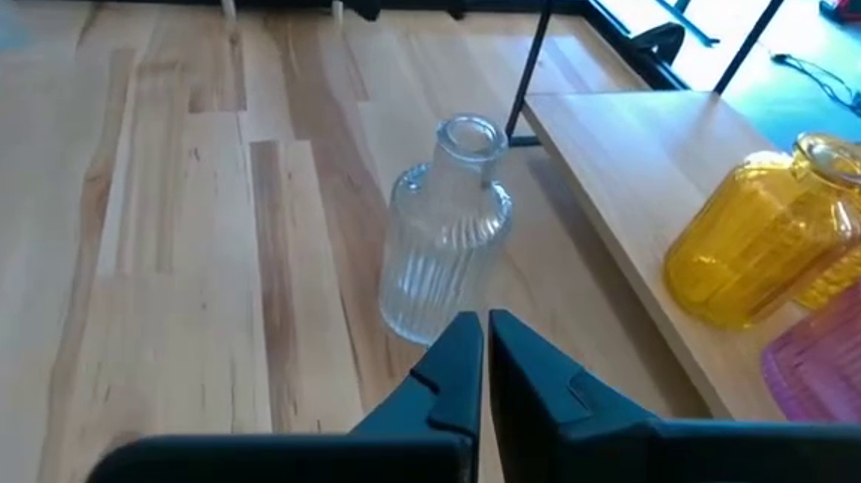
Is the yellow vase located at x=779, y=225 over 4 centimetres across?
Yep
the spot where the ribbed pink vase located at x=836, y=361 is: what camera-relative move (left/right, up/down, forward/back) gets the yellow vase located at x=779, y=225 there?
Right by 2.2 centimetres, then down by 6.0 centimetres, then back by 0.4 centimetres
